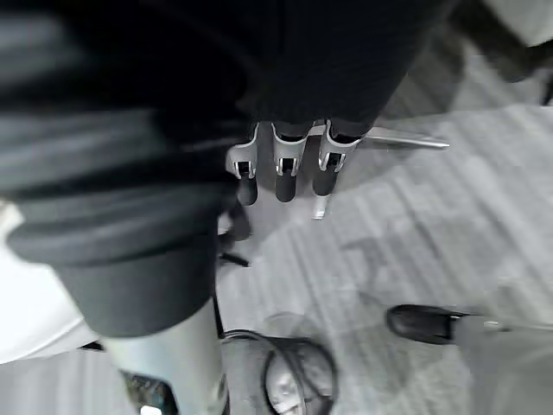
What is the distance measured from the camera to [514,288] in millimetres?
478

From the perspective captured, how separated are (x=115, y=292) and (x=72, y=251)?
13 mm

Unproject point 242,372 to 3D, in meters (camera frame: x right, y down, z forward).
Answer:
(-0.049, 0.293, 0.496)

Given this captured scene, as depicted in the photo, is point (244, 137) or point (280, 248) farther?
point (280, 248)

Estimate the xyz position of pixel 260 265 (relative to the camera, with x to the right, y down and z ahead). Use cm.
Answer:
(-2.4, 14.2, 77.6)

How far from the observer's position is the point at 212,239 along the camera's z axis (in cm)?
6.7

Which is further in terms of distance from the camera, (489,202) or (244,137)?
(489,202)

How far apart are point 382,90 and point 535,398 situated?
27.3cm

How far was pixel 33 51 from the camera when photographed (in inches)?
1.39

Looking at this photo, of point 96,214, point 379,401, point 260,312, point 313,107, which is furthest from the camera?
point 260,312

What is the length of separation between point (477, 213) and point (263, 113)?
65.1 centimetres

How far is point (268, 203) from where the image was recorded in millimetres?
772

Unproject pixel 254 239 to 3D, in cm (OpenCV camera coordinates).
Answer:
(-4.4, 6.6, 81.7)

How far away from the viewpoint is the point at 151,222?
5.3 cm

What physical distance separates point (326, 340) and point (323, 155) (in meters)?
0.593

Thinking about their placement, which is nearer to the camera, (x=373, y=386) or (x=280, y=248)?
(x=373, y=386)

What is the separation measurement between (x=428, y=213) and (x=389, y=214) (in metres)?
0.083

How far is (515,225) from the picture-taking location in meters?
0.506

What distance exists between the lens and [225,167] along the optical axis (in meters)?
0.063

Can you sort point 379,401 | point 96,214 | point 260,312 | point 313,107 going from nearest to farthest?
point 96,214, point 313,107, point 379,401, point 260,312

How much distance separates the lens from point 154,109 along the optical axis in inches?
1.82

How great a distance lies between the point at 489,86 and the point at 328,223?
49.3cm

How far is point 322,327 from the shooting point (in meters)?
0.639
